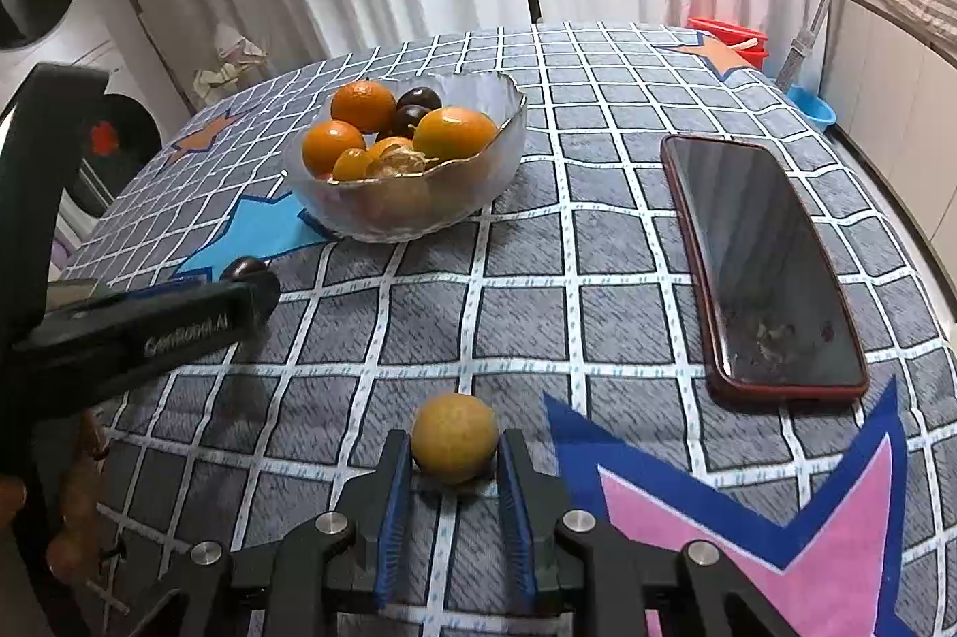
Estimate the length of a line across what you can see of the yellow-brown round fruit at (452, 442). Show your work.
Physical span: about 2.7 cm
Edge pixels: (439, 482), (468, 394)
Span in the image = sqrt((468 - 439)^2 + (482 - 394)^2) = 93 px
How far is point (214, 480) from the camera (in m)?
0.145
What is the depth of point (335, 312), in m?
0.181
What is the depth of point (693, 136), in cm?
19.4
